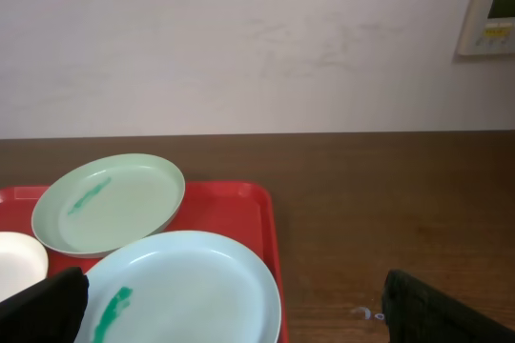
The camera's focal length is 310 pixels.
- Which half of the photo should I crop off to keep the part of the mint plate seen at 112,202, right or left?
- Right
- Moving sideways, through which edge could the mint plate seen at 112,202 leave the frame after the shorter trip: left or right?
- Left
